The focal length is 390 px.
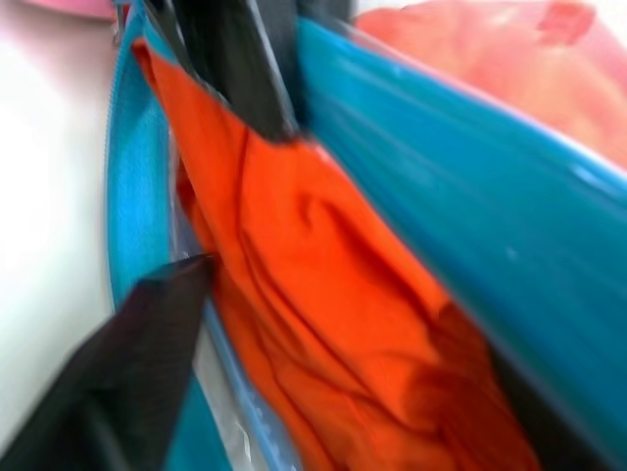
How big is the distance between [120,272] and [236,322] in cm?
4.2

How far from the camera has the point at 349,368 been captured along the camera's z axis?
79 millimetres

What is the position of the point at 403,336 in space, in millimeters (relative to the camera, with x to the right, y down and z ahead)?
(19, 21, 79)

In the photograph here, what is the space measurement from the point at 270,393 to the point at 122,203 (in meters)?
0.071

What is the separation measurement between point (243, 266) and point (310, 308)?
0.019 metres

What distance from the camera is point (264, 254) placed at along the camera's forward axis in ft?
0.277

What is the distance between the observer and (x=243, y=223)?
0.086 metres

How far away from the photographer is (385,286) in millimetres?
81

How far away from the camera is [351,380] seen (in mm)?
79

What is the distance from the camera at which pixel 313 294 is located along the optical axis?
8.2cm

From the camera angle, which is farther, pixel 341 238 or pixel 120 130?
pixel 120 130

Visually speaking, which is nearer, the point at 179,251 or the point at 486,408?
the point at 486,408

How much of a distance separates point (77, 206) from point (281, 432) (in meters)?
0.100

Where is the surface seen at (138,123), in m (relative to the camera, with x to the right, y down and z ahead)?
(-0.053, -0.035, 0.120)

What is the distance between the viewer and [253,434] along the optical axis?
0.093 meters

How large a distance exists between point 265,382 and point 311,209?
4.2 centimetres

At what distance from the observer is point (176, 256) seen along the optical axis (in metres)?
0.110

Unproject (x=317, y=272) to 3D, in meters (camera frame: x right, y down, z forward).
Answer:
(0.002, 0.008, 0.082)

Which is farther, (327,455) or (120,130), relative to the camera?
(120,130)

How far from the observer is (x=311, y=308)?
0.081 metres
